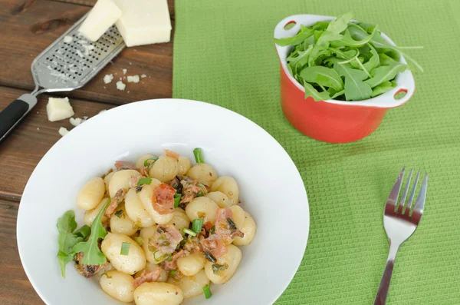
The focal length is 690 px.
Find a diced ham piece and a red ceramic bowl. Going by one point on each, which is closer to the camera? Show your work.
Diced ham piece: at (166, 239), depth ≈ 46.8 cm
Red ceramic bowl: at (333, 110), depth ≈ 54.1 cm
Depths: 46.8 < 54.1
Closer: diced ham piece
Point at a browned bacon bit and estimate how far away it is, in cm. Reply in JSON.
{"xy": [226, 225], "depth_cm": 47.3}
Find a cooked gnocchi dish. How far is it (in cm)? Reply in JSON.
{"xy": [157, 230], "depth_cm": 47.1}
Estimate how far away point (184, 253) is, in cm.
47.5
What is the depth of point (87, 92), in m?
0.611
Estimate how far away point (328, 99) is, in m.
0.523
